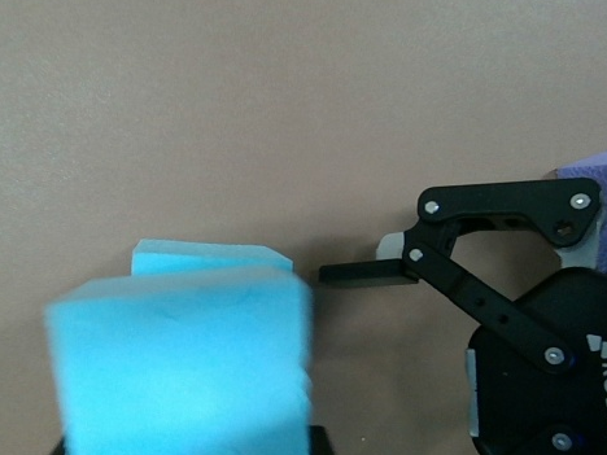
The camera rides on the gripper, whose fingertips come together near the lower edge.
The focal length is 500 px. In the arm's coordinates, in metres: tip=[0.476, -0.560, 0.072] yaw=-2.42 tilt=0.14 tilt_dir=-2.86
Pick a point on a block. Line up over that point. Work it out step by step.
Block: at (180, 366)
Going straight down, the gripper lands at: (198, 448)
Error right in the picture ≈ -0.006 m
Error up in the picture ≈ 0.044 m
Picture right, in the arm's axes = (cos(yaw), sin(yaw)) = (cos(-2.42), sin(-2.42)) = (-0.751, -0.661)
Picture up, in the arm's axes = (-sin(yaw), cos(yaw)) = (0.661, -0.751)
Move = error right × picture right + error up × picture up = -0.006 × (-0.751, -0.661) + 0.044 × (0.661, -0.751) = (0.034, -0.029) m
Goal = tip + move = (0.476, -0.560) + (0.034, -0.029) = (0.510, -0.589) m
Distance to move = √(0.034² + (-0.029)²) = 0.045 m
Already lined up (within 0.02 m)? 0.045 ≥ 0.02, so no
